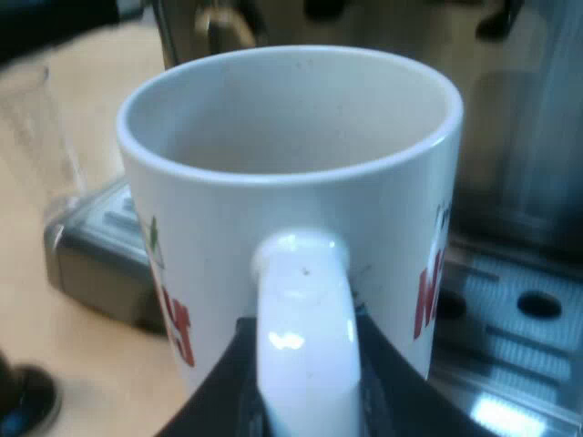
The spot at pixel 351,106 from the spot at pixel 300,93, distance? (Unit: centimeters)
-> 1.7 cm
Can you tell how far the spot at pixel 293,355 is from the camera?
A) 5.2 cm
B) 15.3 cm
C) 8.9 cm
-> C
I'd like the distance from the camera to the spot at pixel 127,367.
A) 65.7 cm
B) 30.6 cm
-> B
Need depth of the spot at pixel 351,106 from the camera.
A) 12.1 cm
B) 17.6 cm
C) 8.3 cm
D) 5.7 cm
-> B
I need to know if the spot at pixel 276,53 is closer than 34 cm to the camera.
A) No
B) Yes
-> B
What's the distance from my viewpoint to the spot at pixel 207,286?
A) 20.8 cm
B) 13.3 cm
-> B
